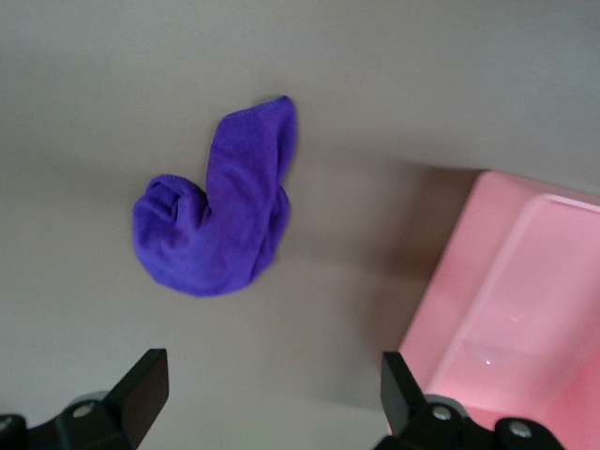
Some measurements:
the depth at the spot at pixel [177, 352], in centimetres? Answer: 45.6 cm
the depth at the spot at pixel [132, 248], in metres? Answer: 0.397 m
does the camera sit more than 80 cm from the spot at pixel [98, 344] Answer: No
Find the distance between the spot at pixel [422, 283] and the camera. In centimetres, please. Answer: 40.6 cm
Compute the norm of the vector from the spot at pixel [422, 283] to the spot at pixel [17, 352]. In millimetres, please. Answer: 514 mm
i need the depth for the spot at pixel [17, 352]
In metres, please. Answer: 0.463 m
